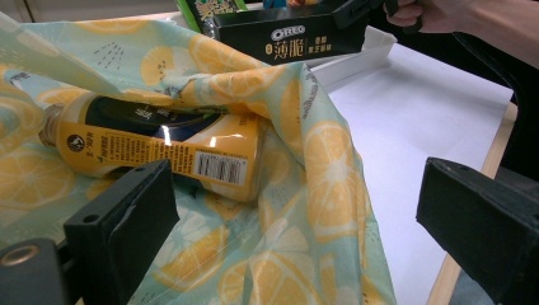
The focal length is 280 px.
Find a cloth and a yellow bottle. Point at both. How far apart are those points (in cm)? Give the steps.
Cloth: pixel (238, 240), depth: about 18.6 cm
Yellow bottle: pixel (111, 135), depth: about 17.4 cm
Difference in the image plane: about 10.6 cm
Depth difference = 18.6 - 17.4 = 1.2 cm
Distance = sqrt(difference in the image plane^2 + depth difference^2) = sqrt(10.6^2 + 1.2^2) = 10.7 cm
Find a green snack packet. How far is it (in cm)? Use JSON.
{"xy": [197, 15], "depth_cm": 36.9}
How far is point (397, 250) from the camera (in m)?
0.200
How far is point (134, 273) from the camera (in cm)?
7.1
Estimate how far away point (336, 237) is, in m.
0.096
